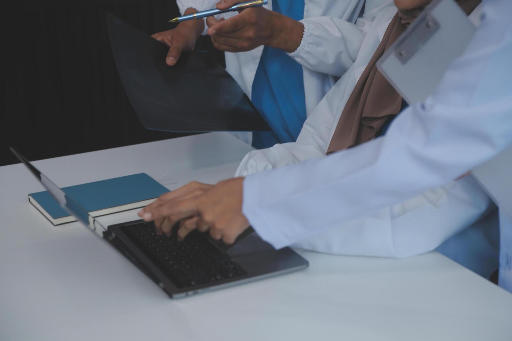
Report the depth value at the white coat cuff seen at (257, 215). Tell me briefly. -> The z-distance from the camera to the white coat cuff seen at (257, 215) is 43.6 in.
Report the depth value at the spot at pixel (238, 292). Tell me briefly. -> The z-distance from the camera to the spot at pixel (238, 292) is 45.3 in.
Report the depth value at the blue notebook seen at (101, 197). Tell me briefly. -> The z-distance from the camera to the blue notebook seen at (101, 197) is 55.9 in.
Report the depth value at the laptop. Tell me briefly. -> The z-distance from the camera to the laptop is 47.4 in.
Report the depth value at the laptop keyboard. Tell me briefly. -> The z-distance from the camera to the laptop keyboard is 47.1 in.
Report the depth value at the spot at pixel (351, 167). Tell me briefly. -> The z-distance from the camera to the spot at pixel (351, 167) is 42.0 in.
Say the depth of the spot at pixel (194, 235). Tell me briefly. -> Measured from the camera, the spot at pixel (194, 235) is 49.4 in away.
